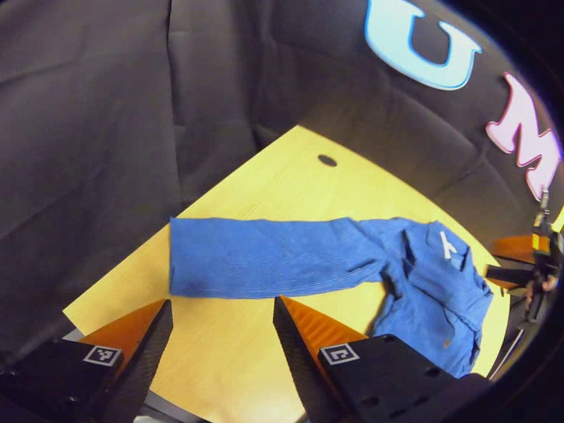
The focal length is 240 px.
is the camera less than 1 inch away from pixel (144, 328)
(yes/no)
no
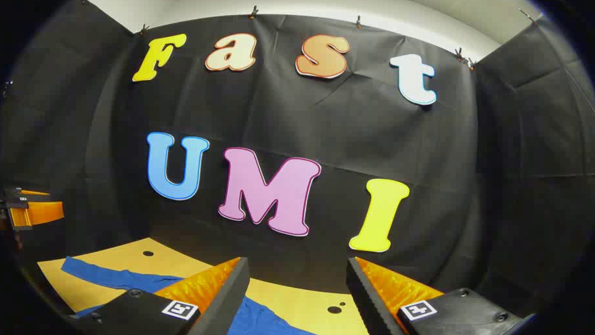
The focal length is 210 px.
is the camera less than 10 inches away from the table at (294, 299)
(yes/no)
no
